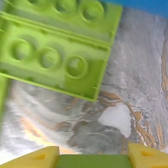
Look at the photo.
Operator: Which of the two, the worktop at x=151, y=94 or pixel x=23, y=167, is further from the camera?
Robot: worktop at x=151, y=94
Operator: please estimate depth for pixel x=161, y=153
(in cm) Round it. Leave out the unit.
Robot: 8
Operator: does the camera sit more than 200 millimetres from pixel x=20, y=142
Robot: No.
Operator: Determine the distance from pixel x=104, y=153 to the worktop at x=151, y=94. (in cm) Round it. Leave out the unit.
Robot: 5
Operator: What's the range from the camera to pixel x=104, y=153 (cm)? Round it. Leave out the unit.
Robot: 12
